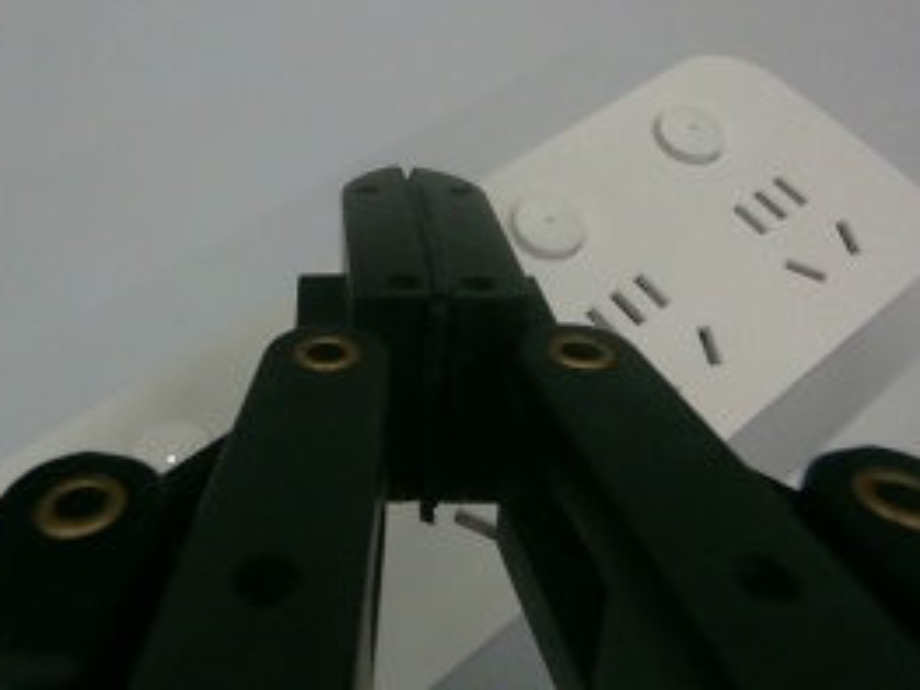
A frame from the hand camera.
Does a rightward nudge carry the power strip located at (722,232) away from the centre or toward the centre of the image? away from the centre
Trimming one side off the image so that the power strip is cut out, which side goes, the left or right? right
